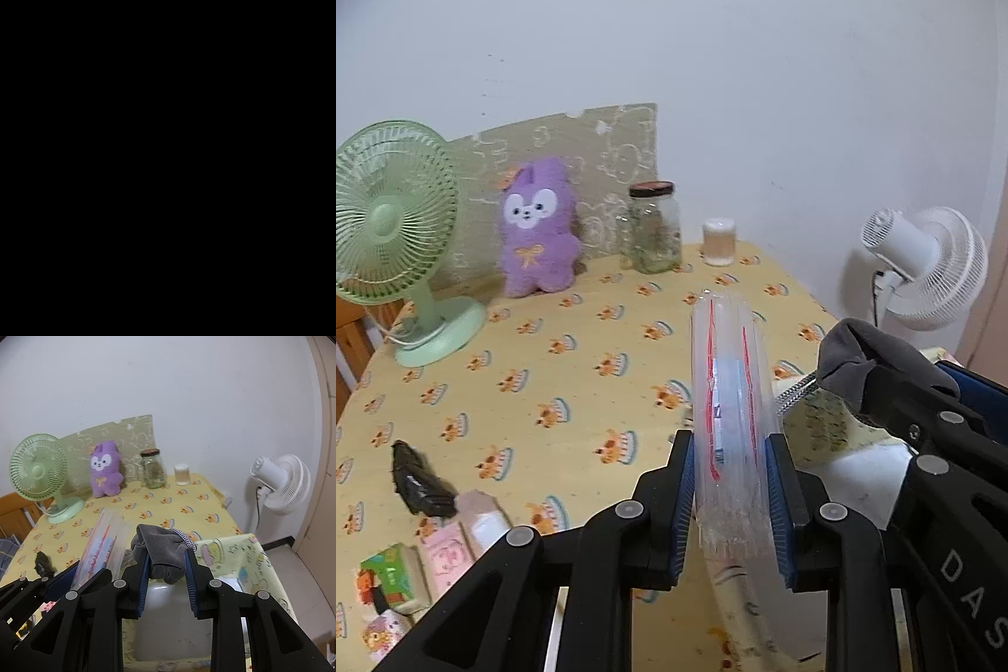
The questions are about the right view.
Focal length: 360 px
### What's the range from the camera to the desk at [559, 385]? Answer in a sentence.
The camera is 36.9 centimeters from the desk at [559, 385].

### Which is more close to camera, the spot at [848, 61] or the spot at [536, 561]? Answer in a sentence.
That would be the spot at [536, 561].

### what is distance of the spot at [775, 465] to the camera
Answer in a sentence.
I'd estimate 9.8 centimeters.

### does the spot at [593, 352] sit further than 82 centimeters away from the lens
no

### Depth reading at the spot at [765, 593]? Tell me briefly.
About 16.9 centimeters.

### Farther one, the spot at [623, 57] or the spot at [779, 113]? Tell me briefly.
the spot at [779, 113]

